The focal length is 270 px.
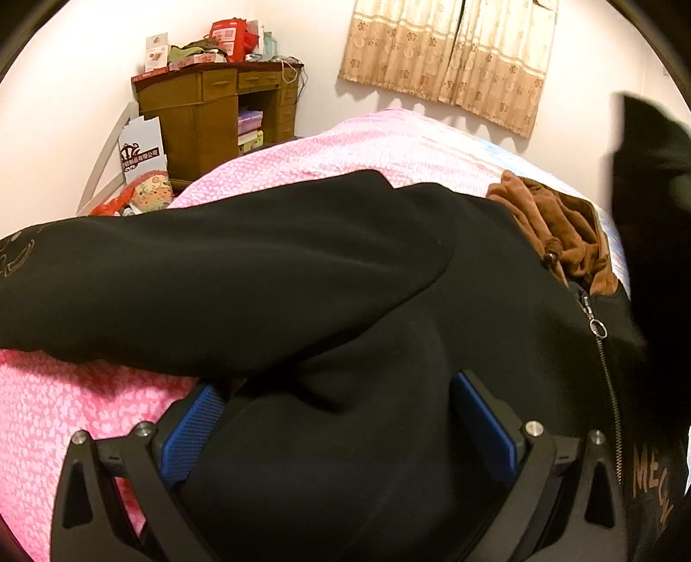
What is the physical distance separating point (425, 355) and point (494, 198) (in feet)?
0.964

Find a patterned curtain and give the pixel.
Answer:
(458, 53)

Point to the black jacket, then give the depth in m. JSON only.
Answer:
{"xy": [267, 269], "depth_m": 0.096}

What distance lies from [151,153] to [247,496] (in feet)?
5.316

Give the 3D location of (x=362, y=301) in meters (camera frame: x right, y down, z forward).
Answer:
(0.007, 0.008, 0.109)

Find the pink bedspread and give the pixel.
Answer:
(53, 405)

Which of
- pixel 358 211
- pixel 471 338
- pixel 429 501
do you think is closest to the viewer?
pixel 429 501

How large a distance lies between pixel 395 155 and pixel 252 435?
0.395m

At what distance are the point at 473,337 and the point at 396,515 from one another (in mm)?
86

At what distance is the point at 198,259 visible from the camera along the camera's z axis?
0.092 meters

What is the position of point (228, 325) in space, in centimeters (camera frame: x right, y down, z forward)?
(-4.1, 1.5, 8.6)

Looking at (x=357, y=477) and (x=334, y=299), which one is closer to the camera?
(x=357, y=477)

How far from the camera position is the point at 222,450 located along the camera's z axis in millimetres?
71

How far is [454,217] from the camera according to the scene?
0.621 feet

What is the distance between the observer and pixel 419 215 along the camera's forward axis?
16.9 centimetres

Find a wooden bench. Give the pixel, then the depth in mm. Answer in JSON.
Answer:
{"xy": [214, 116], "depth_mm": 1052}

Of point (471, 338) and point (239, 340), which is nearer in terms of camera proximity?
point (239, 340)

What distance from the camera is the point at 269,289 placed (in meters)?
0.094

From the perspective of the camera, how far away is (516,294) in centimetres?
14.8

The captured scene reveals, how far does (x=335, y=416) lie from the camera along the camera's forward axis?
0.281ft

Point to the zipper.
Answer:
[600,343]

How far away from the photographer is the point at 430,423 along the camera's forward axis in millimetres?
86
